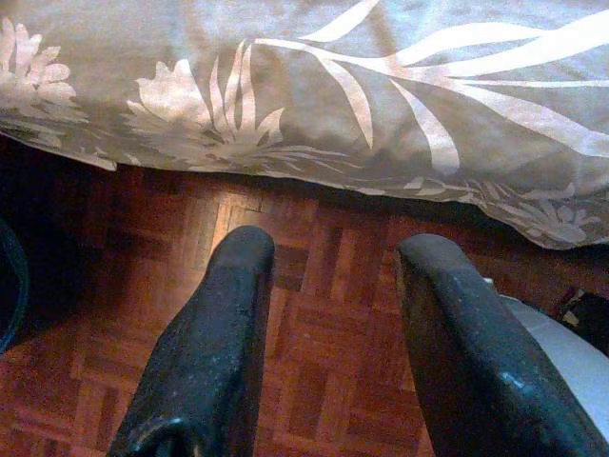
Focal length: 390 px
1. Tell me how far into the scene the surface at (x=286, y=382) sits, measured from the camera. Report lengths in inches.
roughly 27.1 inches
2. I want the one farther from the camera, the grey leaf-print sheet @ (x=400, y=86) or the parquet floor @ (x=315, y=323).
the parquet floor
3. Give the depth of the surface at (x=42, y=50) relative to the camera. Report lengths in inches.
roughly 10.6 inches
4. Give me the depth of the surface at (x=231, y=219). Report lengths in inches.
roughly 26.9 inches
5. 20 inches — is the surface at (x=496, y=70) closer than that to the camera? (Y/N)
Y
